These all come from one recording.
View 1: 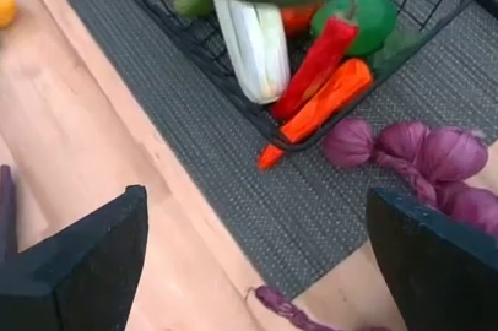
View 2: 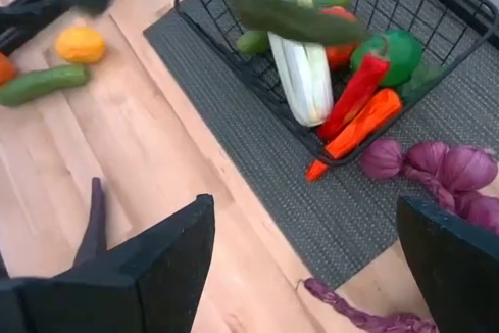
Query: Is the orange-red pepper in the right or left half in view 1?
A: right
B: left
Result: A: right
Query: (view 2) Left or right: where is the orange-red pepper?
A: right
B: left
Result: A: right
